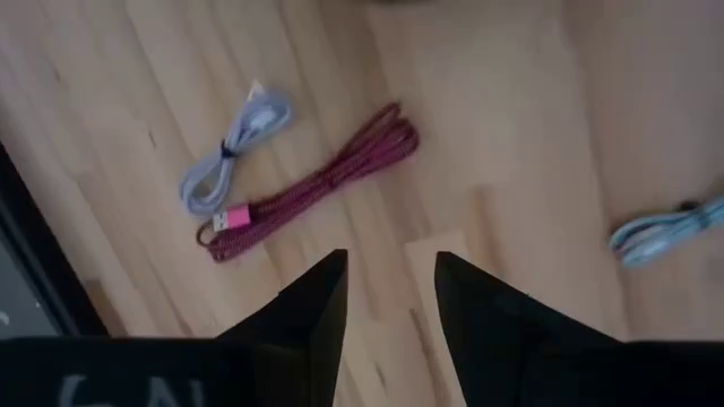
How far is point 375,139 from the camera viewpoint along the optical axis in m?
0.234

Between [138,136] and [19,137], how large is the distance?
0.294ft

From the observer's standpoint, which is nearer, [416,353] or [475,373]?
[475,373]

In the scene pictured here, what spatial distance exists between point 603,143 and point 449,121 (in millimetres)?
99

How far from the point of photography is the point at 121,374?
0.113 feet

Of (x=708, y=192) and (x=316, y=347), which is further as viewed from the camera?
(x=708, y=192)

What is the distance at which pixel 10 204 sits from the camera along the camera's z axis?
0.857 feet

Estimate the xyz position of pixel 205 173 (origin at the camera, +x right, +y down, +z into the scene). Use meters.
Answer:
(-0.109, -0.023, 0.249)

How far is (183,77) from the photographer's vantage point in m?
0.239

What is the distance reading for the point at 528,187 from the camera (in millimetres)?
241

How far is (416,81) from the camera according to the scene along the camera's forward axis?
0.230 metres

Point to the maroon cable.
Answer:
(322, 180)

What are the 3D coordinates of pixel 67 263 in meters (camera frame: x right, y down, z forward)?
(-0.231, 0.044, 0.281)

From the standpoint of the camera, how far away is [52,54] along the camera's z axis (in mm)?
242

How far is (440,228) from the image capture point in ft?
0.830

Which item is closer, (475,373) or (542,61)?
(475,373)

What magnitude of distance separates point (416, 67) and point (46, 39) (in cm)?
24.4

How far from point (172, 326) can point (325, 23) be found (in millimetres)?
254
